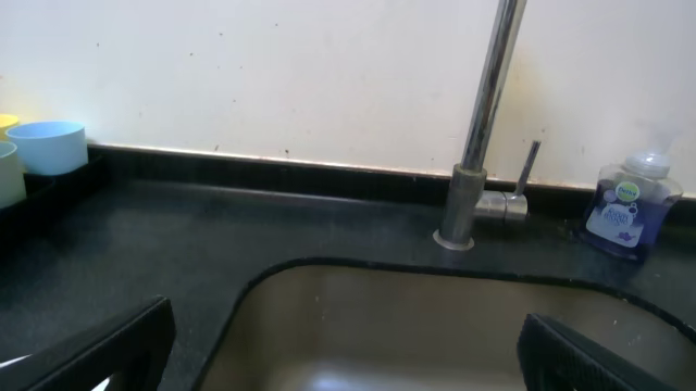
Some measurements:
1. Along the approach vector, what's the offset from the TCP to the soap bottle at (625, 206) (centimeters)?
26.6 centimeters
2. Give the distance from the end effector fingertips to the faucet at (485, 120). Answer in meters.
0.298 meters
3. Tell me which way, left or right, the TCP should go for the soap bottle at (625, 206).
right
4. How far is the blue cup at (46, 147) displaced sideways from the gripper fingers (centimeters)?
left: 34.7 centimeters
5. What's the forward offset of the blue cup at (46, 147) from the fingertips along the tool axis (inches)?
10.3 inches
